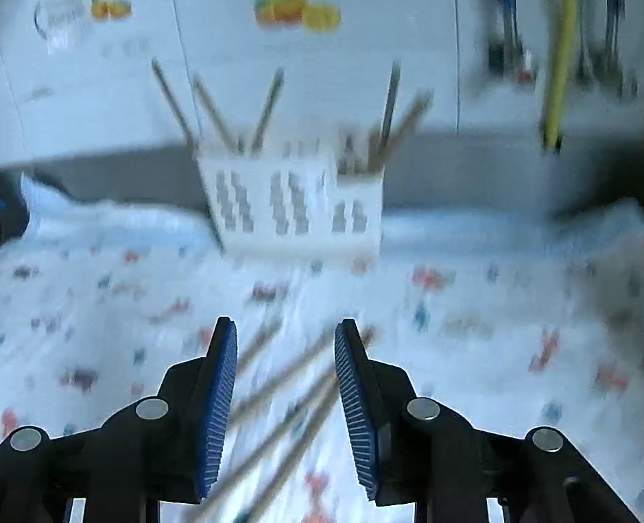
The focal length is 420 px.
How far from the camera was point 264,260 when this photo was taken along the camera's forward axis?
49.1 centimetres

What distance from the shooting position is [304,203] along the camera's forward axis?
0.431m

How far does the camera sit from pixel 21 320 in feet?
1.406

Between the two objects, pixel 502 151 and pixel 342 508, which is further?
pixel 502 151

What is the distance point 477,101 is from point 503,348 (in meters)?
0.288

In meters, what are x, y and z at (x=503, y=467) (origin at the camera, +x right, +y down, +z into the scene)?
(0.035, 0.040, 0.069)

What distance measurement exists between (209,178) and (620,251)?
0.471 meters

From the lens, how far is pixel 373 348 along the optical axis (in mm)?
377

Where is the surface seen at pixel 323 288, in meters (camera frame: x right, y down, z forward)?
(0.002, 0.029, 0.446)

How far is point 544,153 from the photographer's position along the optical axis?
1.500ft

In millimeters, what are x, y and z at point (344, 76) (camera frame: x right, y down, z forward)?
(30, -215, 461)

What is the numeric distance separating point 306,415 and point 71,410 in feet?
0.728

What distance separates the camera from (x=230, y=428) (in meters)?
0.320

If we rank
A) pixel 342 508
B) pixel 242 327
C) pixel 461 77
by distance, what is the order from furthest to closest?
pixel 461 77, pixel 242 327, pixel 342 508

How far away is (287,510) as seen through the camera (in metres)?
0.263

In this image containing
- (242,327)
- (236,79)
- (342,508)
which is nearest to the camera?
(342,508)

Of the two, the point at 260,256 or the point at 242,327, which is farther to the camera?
the point at 260,256

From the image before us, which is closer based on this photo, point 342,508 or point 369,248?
point 342,508

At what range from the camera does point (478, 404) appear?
0.318 m

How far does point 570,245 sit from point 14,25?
2.707ft

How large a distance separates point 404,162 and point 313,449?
0.342m

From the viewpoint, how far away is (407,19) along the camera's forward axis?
16.12 inches

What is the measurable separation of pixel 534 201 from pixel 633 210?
14.0cm
